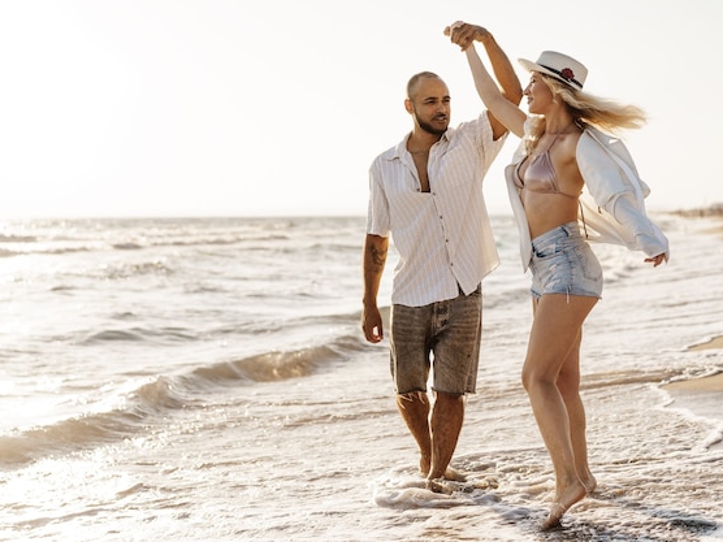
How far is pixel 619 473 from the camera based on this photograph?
5.12m

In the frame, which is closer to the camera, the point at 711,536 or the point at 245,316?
the point at 711,536

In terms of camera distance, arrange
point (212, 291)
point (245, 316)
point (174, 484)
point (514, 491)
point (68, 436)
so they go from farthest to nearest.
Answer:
point (212, 291) > point (245, 316) > point (68, 436) > point (174, 484) > point (514, 491)

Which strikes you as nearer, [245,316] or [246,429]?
[246,429]

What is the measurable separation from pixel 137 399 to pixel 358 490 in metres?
3.62

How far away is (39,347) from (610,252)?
25309 mm

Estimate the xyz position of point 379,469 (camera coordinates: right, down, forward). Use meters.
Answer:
(0.11, 1.21, 5.87)

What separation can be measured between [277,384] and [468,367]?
494 centimetres

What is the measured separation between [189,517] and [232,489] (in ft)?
2.01

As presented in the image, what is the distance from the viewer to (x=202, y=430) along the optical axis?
7.58 metres

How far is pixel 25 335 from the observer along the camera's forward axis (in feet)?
40.6

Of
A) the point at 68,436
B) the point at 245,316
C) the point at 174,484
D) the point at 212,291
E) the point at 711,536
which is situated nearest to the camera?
the point at 711,536

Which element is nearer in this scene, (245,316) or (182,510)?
(182,510)

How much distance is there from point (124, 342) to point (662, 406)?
750 centimetres

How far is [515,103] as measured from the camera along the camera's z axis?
500cm

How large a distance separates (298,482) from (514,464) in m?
1.28

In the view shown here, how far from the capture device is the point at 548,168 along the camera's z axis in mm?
4419

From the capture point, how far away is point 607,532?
414 centimetres

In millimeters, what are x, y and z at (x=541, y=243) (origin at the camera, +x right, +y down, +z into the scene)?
(822, -125, 4404)

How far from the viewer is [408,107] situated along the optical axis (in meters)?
5.26

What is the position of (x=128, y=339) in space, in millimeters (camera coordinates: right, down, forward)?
(-3010, 889, 12493)

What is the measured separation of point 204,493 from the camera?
5625mm

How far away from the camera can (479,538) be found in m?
4.26
